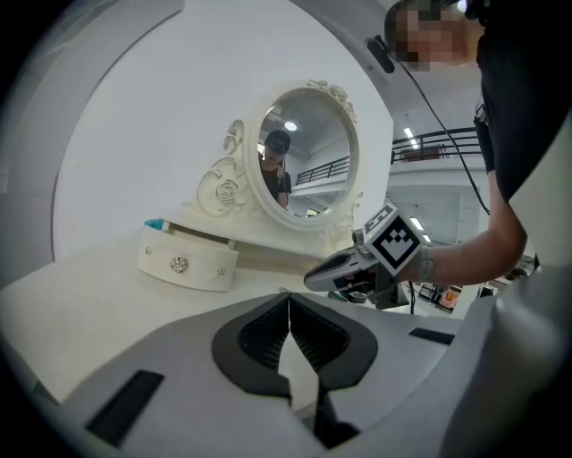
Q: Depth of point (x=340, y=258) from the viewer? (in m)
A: 0.246 m
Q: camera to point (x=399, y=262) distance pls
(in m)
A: 0.144 m
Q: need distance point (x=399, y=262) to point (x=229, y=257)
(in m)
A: 0.256 m
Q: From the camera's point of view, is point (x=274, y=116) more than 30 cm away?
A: yes
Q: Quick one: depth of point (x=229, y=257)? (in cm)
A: 21.9 cm
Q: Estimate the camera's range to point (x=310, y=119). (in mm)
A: 499 mm
